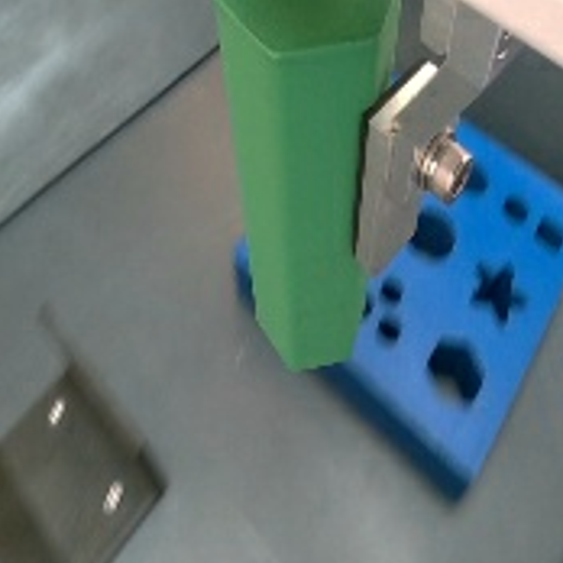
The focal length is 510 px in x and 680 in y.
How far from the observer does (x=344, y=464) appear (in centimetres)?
40.0

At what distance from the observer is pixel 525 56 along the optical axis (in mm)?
479

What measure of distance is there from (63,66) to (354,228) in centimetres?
48.9

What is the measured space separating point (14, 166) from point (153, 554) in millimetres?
319

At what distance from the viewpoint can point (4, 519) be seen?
36.5 centimetres

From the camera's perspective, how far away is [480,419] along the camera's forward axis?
36.1cm

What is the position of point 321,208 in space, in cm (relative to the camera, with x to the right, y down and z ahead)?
(1.0, -1.3, 12.3)

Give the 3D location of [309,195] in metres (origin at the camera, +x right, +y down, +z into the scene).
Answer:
(0.007, -0.015, 0.120)

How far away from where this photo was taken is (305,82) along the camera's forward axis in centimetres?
10.1

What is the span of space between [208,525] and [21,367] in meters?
0.197

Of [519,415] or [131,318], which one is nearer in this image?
[519,415]

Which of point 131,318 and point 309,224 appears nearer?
point 309,224

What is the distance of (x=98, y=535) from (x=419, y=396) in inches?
9.78

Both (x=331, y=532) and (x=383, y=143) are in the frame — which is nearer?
(x=383, y=143)

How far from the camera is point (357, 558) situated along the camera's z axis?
37.1 centimetres

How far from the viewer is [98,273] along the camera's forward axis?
1.574 feet

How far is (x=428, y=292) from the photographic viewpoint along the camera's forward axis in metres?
0.405

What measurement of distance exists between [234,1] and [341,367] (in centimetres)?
30.9

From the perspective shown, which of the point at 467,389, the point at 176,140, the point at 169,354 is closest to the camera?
the point at 467,389

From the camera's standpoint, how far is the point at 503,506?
383mm

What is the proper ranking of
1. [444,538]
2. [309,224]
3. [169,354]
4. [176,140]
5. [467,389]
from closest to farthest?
[309,224], [444,538], [467,389], [169,354], [176,140]

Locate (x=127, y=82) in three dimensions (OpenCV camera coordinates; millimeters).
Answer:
(-168, -163, 556)

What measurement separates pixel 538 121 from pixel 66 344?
0.459m
